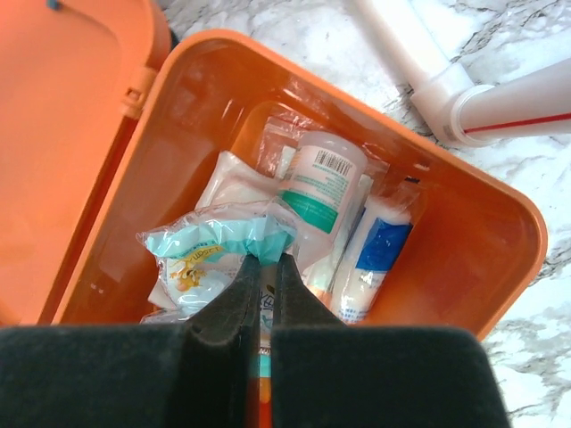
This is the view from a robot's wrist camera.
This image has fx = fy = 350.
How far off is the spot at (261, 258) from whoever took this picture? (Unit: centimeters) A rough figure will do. I'd estimate 13 cm.
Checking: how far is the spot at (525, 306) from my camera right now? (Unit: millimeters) Around 255 mm.
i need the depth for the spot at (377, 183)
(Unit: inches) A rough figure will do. It's about 10 in away.
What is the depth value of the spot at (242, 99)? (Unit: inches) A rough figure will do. I'd say 8 in.
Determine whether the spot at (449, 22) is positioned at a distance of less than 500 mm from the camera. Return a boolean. true
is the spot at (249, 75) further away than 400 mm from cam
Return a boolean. false
